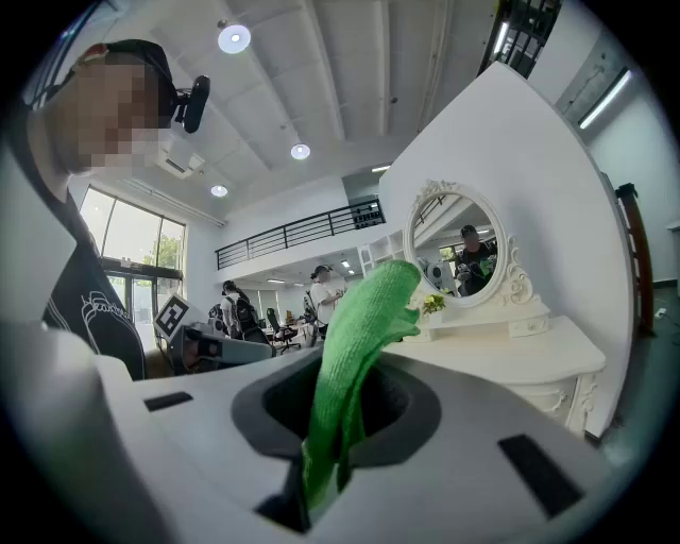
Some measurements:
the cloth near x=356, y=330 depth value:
0.07m
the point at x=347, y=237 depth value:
4.46m
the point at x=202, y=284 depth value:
4.25m
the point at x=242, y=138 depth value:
3.20m
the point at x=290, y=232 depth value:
4.75m
